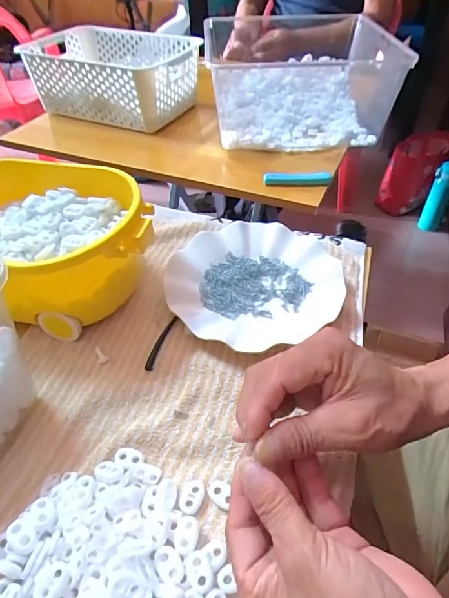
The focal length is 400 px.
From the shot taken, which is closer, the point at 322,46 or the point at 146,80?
the point at 146,80

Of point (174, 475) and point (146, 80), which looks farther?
point (146, 80)

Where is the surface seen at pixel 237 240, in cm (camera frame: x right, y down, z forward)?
(1.5, -7.0, 47.5)

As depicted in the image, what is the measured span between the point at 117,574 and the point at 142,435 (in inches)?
3.79

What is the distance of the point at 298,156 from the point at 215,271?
33.1 centimetres

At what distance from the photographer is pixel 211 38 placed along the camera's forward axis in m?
0.79

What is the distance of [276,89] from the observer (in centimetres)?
75.3

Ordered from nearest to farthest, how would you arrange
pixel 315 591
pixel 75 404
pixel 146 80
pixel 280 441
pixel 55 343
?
pixel 315 591
pixel 280 441
pixel 75 404
pixel 55 343
pixel 146 80

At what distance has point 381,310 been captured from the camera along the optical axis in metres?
1.05

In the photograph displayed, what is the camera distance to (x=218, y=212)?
113.4 cm

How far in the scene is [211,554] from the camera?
0.26m

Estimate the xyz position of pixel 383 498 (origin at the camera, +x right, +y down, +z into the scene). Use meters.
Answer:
(0.162, 0.203, 0.406)

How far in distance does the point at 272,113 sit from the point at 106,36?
398 millimetres

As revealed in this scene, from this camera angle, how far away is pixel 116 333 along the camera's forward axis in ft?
1.31

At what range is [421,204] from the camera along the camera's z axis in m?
1.39

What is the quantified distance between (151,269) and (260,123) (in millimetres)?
383

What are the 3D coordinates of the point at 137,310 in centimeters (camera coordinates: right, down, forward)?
(-9.2, 1.2, 42.1)

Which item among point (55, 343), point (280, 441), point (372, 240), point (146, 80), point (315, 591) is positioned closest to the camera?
point (315, 591)

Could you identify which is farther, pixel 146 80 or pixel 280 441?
pixel 146 80

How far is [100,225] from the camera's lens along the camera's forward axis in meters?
0.40

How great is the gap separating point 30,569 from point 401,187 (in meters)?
1.42

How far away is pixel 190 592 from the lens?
0.24 m

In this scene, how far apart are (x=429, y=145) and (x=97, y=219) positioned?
1.27 meters
